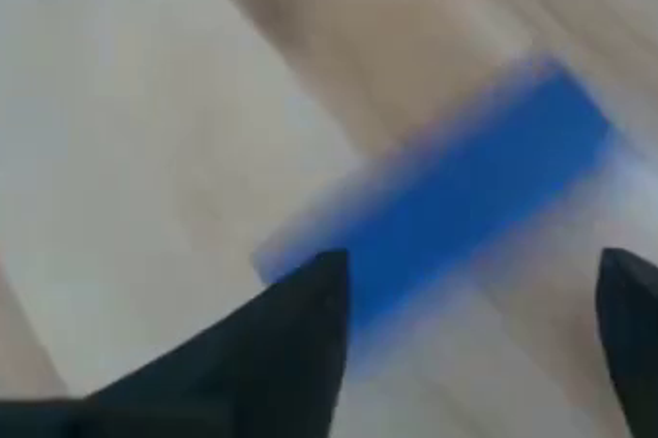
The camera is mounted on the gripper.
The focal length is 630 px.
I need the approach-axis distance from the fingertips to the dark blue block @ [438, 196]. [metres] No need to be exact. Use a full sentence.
The gripper's remaining advance to be level with the dark blue block @ [438, 196] is 0.03 metres.

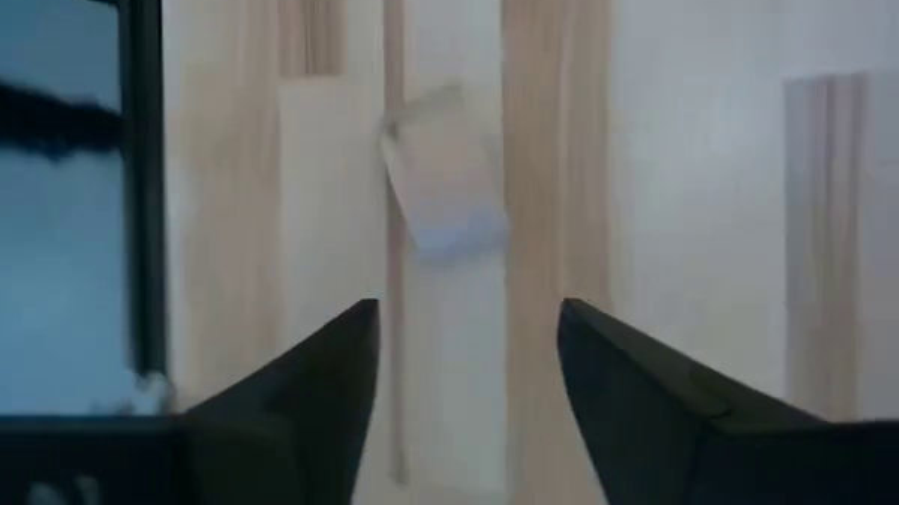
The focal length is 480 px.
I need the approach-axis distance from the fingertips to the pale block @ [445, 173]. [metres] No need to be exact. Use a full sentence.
The gripper's remaining advance to be level with the pale block @ [445, 173] is 0.08 metres.

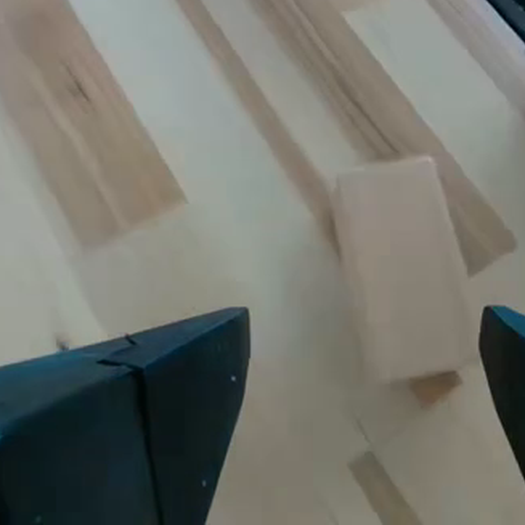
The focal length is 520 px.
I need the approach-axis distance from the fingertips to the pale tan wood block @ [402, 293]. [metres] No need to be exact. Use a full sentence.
The gripper's remaining advance to be level with the pale tan wood block @ [402, 293] is 0.03 metres.

